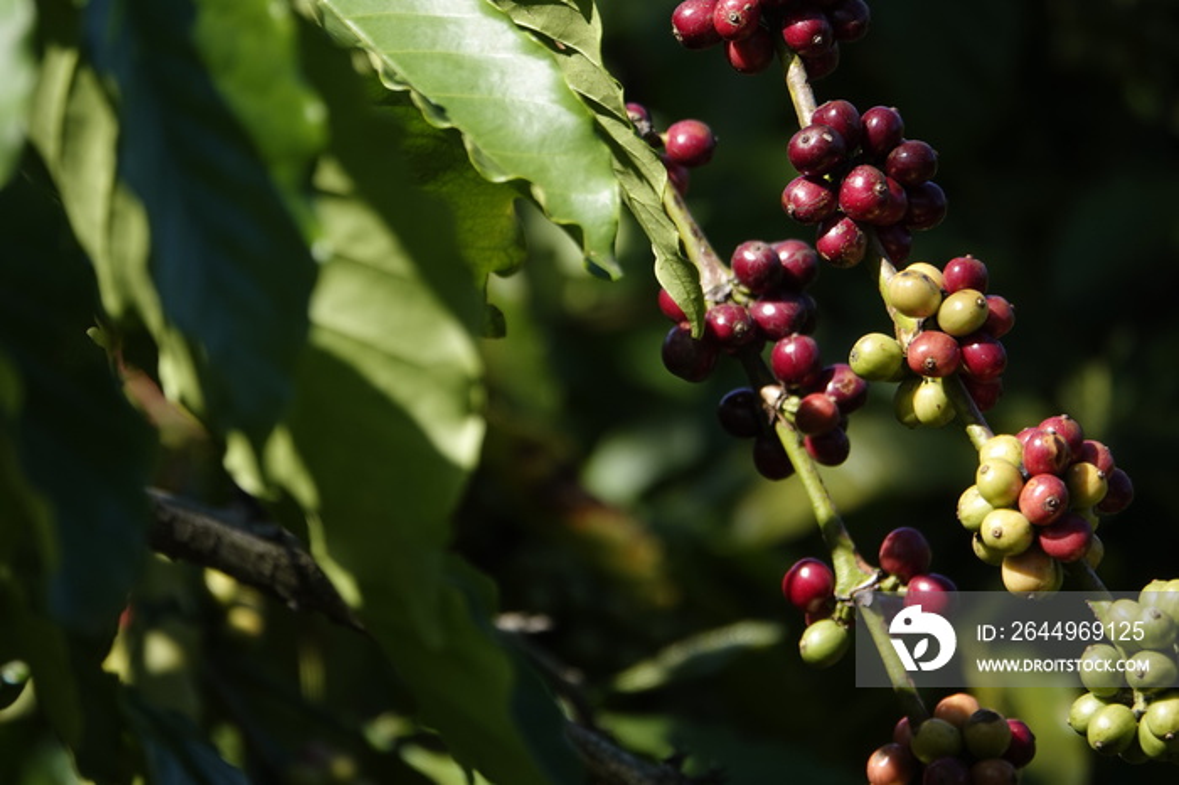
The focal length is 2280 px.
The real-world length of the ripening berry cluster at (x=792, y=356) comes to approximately 2.0 in.
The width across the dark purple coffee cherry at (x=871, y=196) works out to 0.4 in.
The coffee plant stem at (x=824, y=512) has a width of 0.2 in.
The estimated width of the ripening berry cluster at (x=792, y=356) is 1.2 in.
